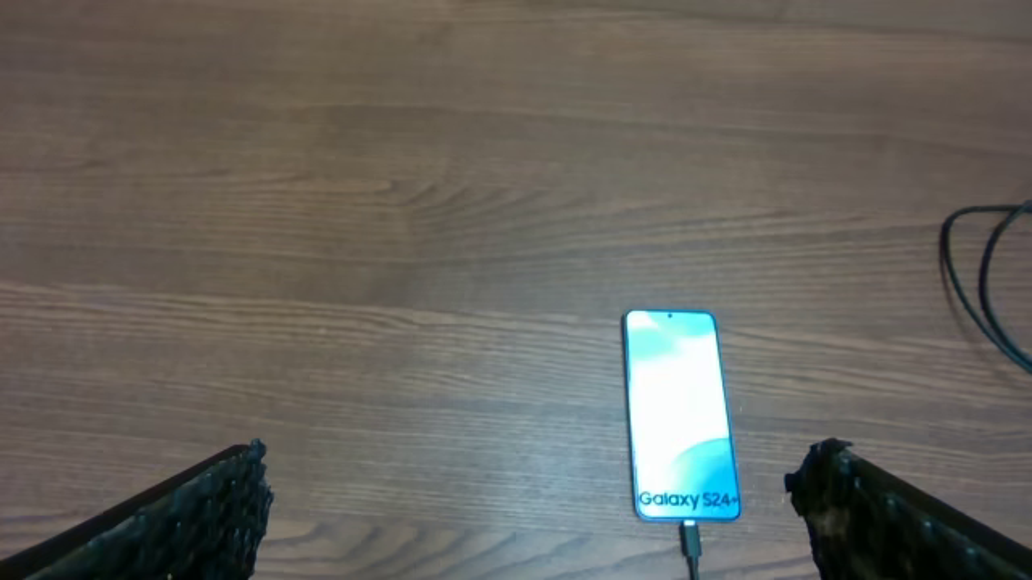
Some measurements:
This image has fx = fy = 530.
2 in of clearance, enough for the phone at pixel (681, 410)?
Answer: No.
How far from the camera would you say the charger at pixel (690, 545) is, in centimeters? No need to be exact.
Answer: 36
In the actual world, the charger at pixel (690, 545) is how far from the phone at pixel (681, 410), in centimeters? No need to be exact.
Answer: 9
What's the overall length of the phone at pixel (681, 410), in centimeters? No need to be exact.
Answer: 15
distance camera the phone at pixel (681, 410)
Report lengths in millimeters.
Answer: 396
